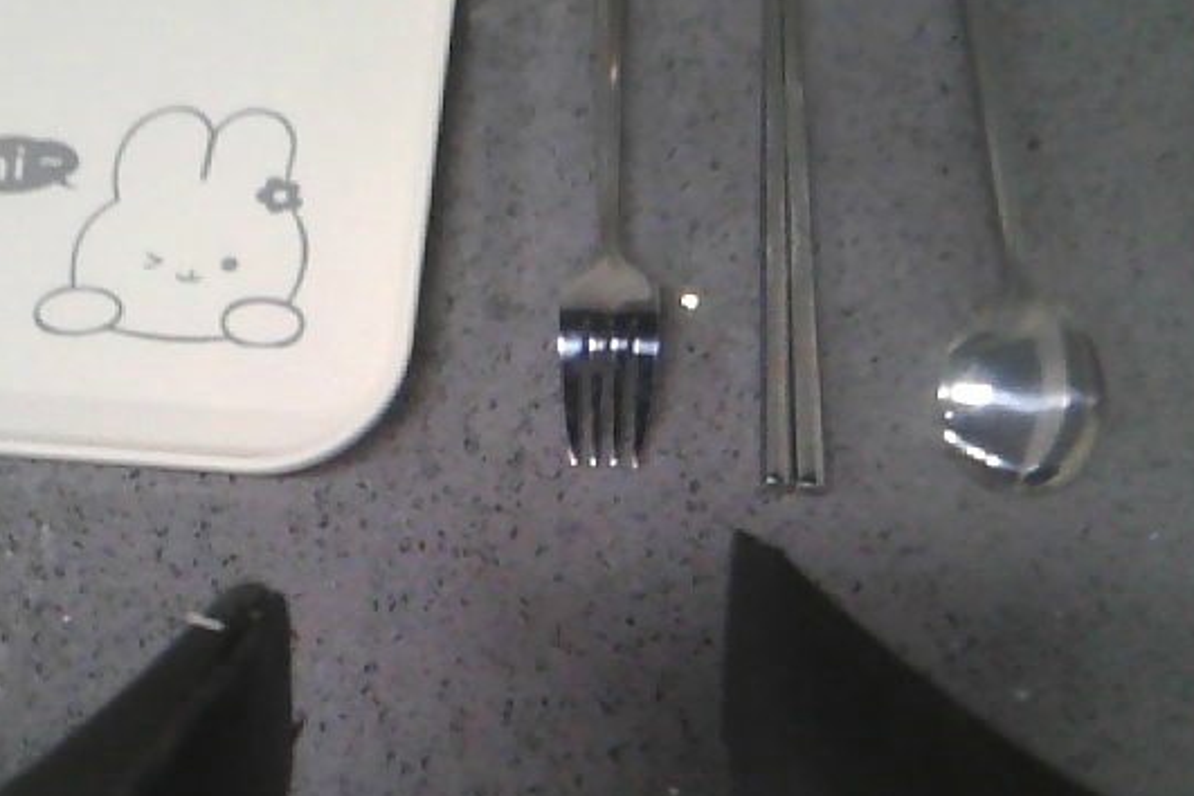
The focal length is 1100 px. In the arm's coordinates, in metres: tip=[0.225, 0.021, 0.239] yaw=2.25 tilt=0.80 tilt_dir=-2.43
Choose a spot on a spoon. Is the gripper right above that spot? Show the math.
Spoon: at (1021, 387)
Spot straight below the gripper: (539, 769)
Gap right in the image ≈ 0.116 m
Gap up in the image ≈ 0.083 m
Image right, in the arm's axes = (cos(yaw), sin(yaw)) = (cos(2.25), sin(2.25)) = (-0.628, 0.778)
Image up, in the arm's axes = (-sin(yaw), cos(yaw)) = (-0.778, -0.628)
Move = gap right × image right + gap up × image up = 0.116 × (-0.628, 0.778) + 0.083 × (-0.778, -0.628) = (-0.137, 0.038) m
Target = tip + move = (0.225, 0.021) + (-0.137, 0.038) = (0.088, 0.059) m
Length of the move = √((-0.137)² + 0.038²) = 0.142 m
Lined up (within 0.02 m)? 0.142 ≥ 0.02, so no
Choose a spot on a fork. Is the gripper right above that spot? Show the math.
Fork: at (612, 300)
Spot straight below the gripper: (539, 769)
Gap right in the image ≈ 0.021 m
Gap up in the image ≈ 0.108 m
Image right, in the arm's axes = (cos(yaw), sin(yaw)) = (cos(2.25), sin(2.25)) = (-0.628, 0.778)
Image up, in the arm's axes = (-sin(yaw), cos(yaw)) = (-0.778, -0.628)
Move = gap right × image right + gap up × image up = 0.021 × (-0.628, 0.778) + 0.108 × (-0.778, -0.628) = (-0.097, -0.051) m
Target = tip + move = (0.225, 0.021) + (-0.097, -0.051) = (0.128, -0.030) m
Length of the move = √((-0.097)² + (-0.051)²) = 0.110 m
Lined up (within 0.02 m)? 0.110 ≥ 0.02, so no
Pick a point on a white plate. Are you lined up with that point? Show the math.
White plate: at (111, 86)
Spot straight below the gripper: (539, 769)
Gap right in the image ≈ -0.114 m
Gap up in the image ≈ 0.178 m
Image right, in the arm's axes = (cos(yaw), sin(yaw)) = (cos(2.25), sin(2.25)) = (-0.628, 0.778)
Image up, in the arm's axes = (-sin(yaw), cos(yaw)) = (-0.778, -0.628)
Move = gap right × image right + gap up × image up = -0.114 × (-0.628, 0.778) + 0.178 × (-0.778, -0.628) = (-0.067, -0.200) m
Target = tip + move = (0.225, 0.021) + (-0.067, -0.200) = (0.158, -0.179) m
Length of the move = √((-0.067)² + (-0.200)²) = 0.211 m
Lined up (within 0.02 m)? 0.211 ≥ 0.02, so no
